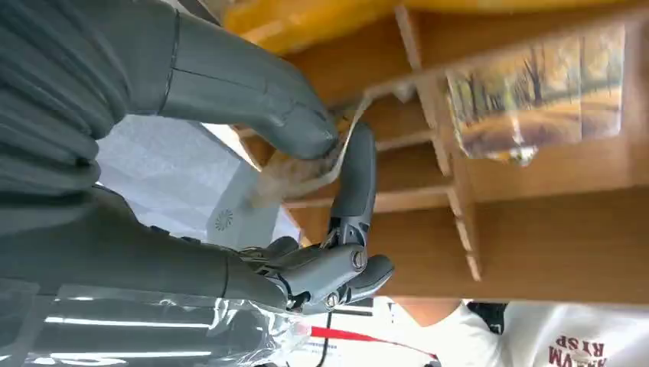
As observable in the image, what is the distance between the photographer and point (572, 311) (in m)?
0.612

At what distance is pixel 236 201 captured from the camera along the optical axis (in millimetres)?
1366

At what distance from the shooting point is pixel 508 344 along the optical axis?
0.649 meters
